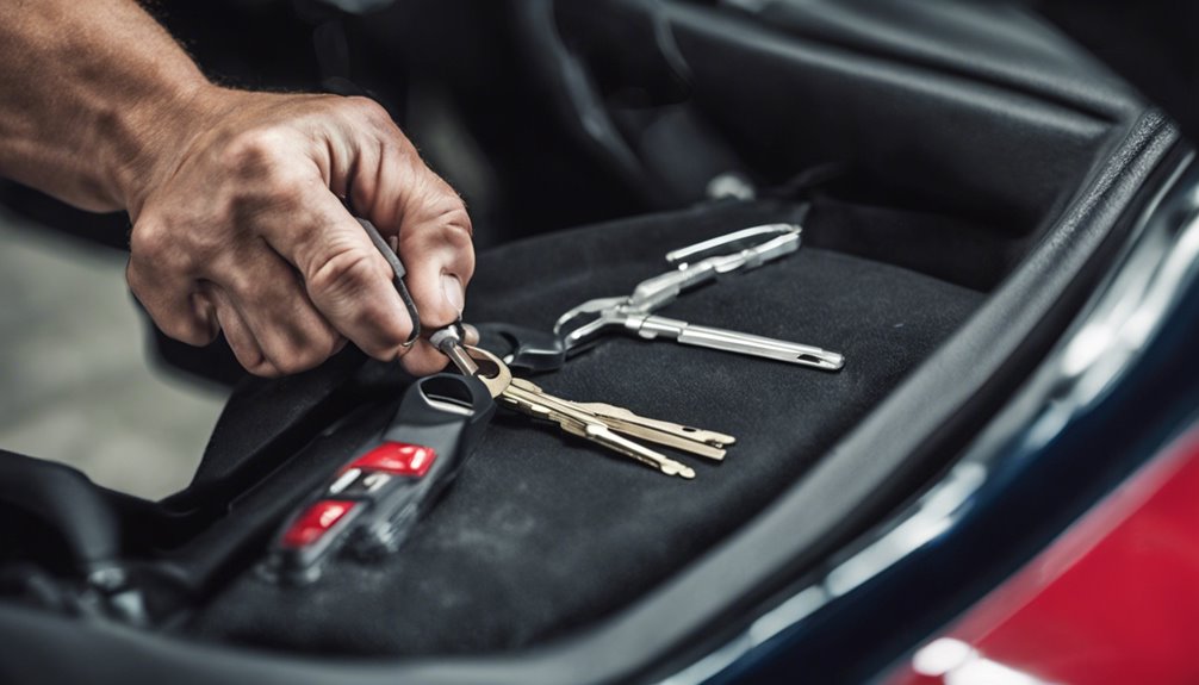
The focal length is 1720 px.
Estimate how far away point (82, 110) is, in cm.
51.2
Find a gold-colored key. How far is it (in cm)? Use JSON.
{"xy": [569, 416], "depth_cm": 44.0}
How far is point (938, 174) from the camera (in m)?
0.546
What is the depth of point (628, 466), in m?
0.426
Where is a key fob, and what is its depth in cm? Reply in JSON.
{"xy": [386, 479], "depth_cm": 40.7}
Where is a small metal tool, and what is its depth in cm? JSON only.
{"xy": [690, 276], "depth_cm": 51.5}
